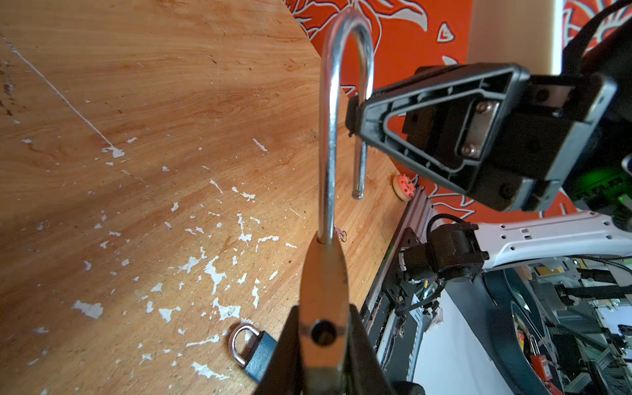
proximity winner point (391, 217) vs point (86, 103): Point (86, 103).
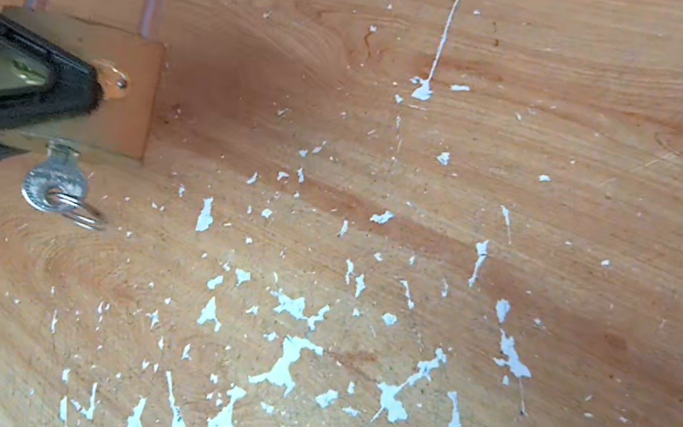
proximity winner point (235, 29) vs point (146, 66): Point (146, 66).
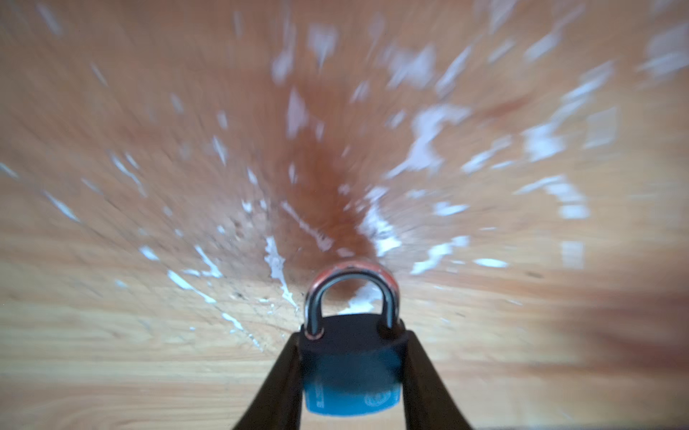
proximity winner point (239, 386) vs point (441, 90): Point (441, 90).
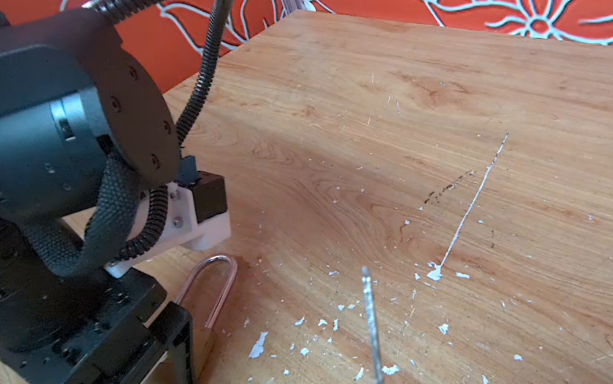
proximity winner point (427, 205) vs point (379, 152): Point (427, 205).
